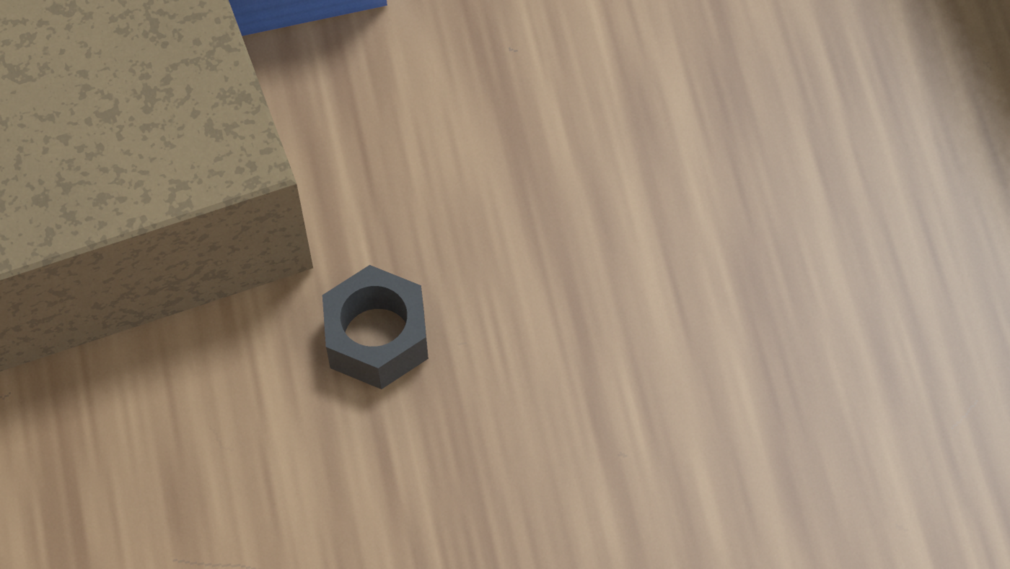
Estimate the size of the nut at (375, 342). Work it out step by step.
Actual span ≈ 2.4 cm
Edge pixels: (369, 265), (380, 389)
Apparent span = √((380 - 369)² + (389 - 265)²) = 124 px
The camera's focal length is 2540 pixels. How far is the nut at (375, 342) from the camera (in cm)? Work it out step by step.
Depth = focal length · actual span / apparent span = 2540 · 2.4 / 124 = 49.2 cm
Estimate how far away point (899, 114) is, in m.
0.518
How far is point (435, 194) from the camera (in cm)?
51.2
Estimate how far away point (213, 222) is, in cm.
47.5
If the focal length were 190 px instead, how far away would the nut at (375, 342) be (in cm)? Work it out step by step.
Depth = focal length · actual span / apparent span = 190 · 2.4 / 124 = 3.7 cm
